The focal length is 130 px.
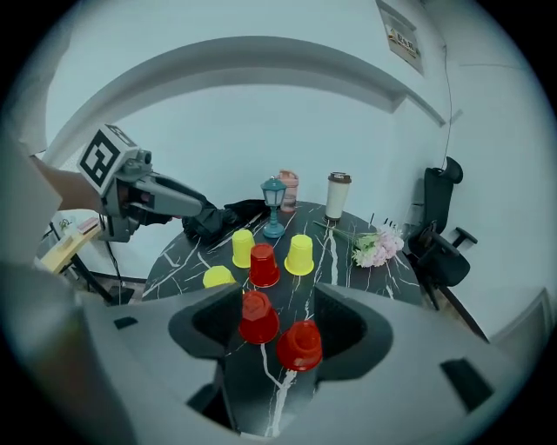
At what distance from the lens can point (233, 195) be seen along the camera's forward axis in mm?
693

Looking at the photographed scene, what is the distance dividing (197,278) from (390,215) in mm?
1282

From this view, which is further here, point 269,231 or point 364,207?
point 364,207

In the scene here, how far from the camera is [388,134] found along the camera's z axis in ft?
2.070

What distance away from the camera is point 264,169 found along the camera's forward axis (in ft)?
2.153

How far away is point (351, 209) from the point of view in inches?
34.48

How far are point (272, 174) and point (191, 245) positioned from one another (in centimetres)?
51.0

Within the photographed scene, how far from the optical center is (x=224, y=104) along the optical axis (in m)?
0.467

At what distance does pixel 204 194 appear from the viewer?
660 millimetres

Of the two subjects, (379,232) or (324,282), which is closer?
(324,282)

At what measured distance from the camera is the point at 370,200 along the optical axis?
33.99 inches

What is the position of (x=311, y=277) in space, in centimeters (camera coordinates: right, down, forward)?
(7.8, 13.2, 29.0)

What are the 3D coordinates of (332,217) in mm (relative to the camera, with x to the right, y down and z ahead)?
(228, -15, 521)

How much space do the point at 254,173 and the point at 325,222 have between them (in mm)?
428

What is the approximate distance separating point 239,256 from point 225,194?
47.9 centimetres

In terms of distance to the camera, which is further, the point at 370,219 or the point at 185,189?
the point at 370,219

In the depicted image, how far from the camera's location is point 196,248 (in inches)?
14.81

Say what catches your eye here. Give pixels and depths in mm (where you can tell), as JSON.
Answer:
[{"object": "white tumbler", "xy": [338, 195], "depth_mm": 469}, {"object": "office chair", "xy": [439, 243]}, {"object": "teal lantern", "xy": [273, 204], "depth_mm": 382}]
